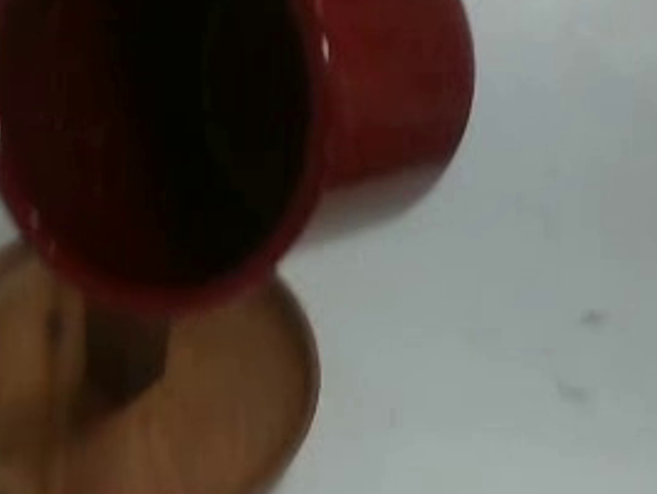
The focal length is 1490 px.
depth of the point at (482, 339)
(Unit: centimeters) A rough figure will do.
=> 61
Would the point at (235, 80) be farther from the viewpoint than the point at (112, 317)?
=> No
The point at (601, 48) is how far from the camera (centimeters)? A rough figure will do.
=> 74
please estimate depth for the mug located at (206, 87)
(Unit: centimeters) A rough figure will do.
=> 42
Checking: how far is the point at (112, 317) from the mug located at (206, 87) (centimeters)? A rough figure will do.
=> 13
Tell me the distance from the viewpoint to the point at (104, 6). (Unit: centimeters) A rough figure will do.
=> 38
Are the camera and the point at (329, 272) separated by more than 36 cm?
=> Yes
